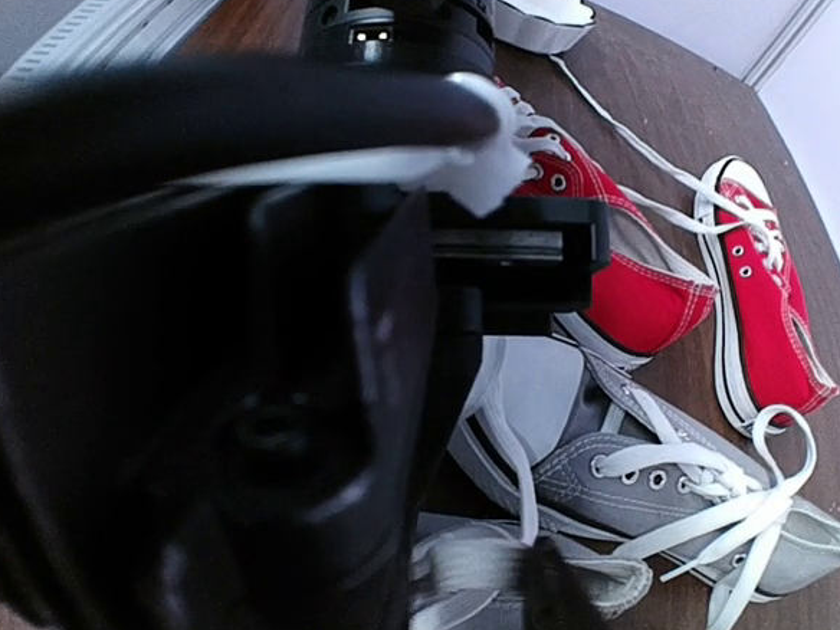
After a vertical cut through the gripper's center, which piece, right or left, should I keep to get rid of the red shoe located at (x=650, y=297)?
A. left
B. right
A
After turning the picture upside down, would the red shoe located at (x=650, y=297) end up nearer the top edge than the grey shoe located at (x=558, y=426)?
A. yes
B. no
B
